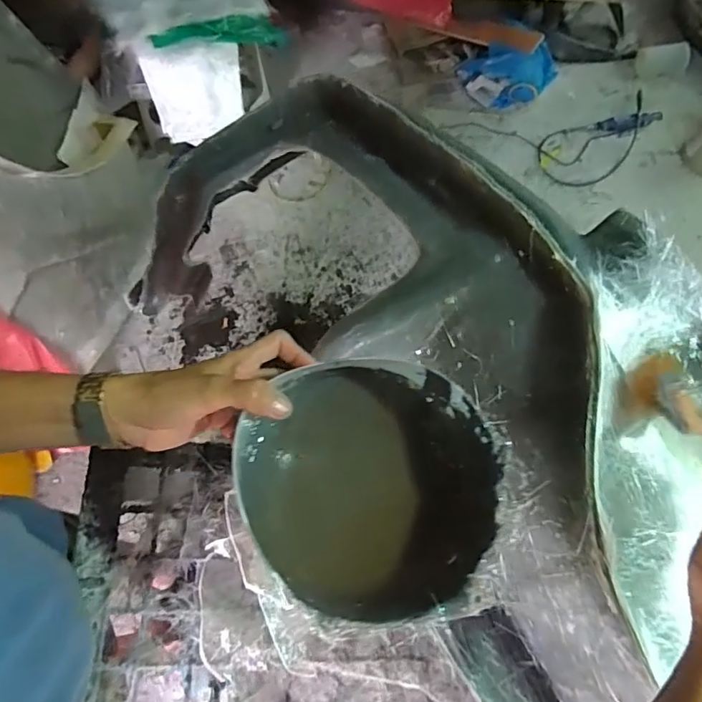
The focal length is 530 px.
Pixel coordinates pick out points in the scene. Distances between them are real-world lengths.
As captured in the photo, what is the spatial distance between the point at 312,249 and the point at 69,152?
0.745 metres

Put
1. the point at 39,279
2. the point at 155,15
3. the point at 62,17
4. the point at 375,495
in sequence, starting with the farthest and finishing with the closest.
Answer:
the point at 62,17 → the point at 155,15 → the point at 39,279 → the point at 375,495

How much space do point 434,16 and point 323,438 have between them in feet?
5.139

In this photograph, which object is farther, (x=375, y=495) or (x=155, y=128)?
(x=155, y=128)

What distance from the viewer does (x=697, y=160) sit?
179.9 cm

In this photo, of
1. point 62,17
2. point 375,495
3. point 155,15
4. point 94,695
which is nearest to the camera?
point 375,495

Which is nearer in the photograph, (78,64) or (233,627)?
(233,627)

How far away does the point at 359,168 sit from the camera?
0.627m

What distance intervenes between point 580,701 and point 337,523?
0.853ft

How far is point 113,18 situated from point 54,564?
1.446 m

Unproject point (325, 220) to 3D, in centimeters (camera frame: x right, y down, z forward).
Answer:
(-8.2, -42.2, 170.4)

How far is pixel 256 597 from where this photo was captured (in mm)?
601

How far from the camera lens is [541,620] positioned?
1.554 ft

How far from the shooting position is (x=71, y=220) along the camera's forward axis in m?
1.248

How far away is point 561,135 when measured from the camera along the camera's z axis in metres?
1.843

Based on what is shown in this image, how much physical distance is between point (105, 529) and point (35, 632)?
25.7 cm

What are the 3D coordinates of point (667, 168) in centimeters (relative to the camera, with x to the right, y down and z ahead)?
(111.1, -64.0, 185.4)

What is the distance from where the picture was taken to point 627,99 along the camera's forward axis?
1935 millimetres

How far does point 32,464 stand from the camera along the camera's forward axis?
1352 mm

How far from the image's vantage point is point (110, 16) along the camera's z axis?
1384mm

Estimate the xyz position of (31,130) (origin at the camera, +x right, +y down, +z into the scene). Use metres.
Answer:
(-0.837, -0.579, 1.383)

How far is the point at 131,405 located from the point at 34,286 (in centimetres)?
103.3

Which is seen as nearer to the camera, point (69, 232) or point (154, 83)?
point (69, 232)
